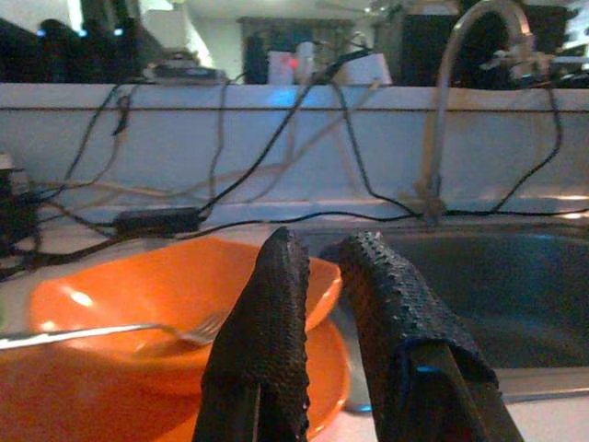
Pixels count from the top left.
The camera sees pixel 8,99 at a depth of 23 inches.
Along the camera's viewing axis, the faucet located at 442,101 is 24 inches out.
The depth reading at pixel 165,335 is 12 inches.
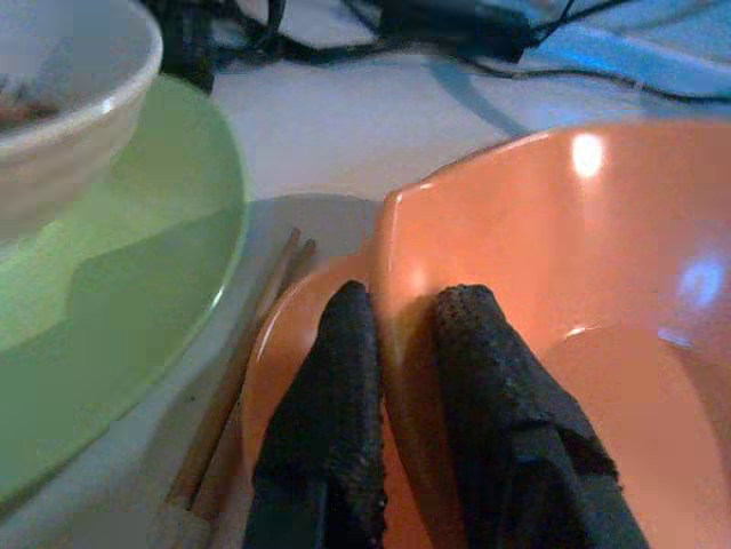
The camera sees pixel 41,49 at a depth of 7 inches.
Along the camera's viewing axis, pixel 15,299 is 6 inches out.
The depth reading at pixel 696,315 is 6 inches.
